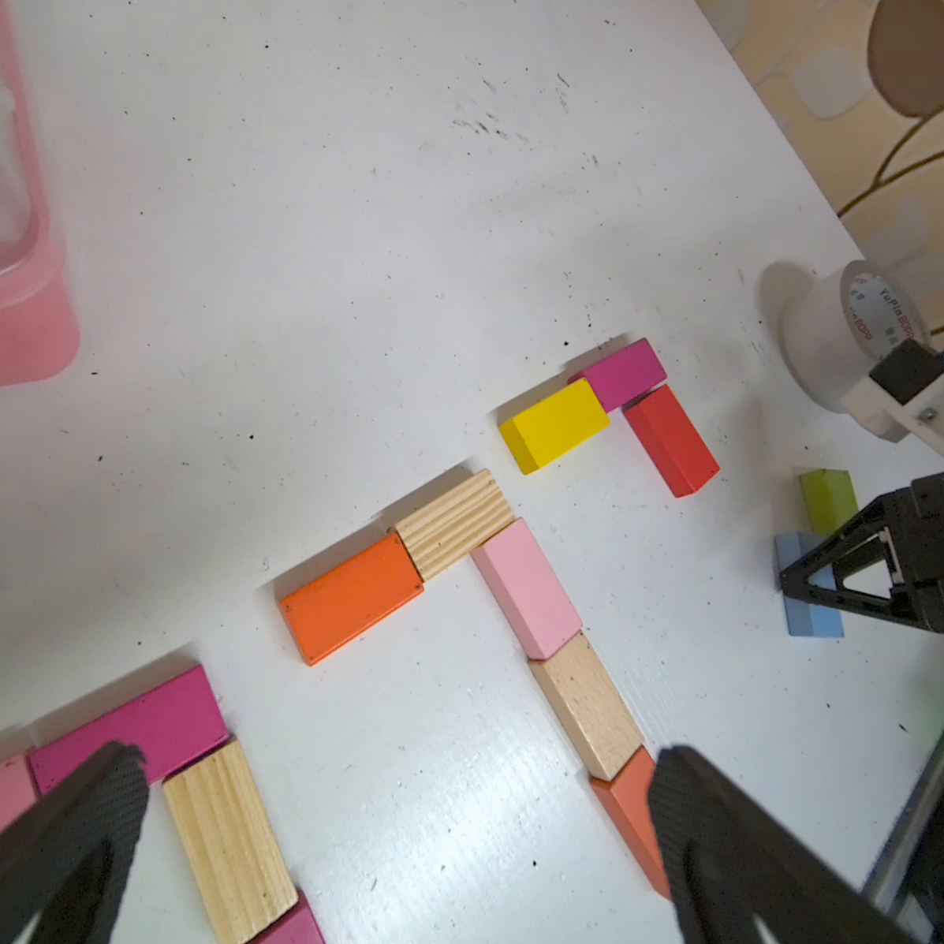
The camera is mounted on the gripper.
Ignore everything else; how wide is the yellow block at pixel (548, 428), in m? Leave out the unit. 0.030
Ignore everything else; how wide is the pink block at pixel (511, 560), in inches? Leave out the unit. 1.2
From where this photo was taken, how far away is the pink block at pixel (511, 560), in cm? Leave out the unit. 26.0
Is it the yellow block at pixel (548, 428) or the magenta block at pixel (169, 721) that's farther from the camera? yellow block
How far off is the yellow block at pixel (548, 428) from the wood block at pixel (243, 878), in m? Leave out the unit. 0.233
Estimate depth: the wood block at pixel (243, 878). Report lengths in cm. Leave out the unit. 19.0
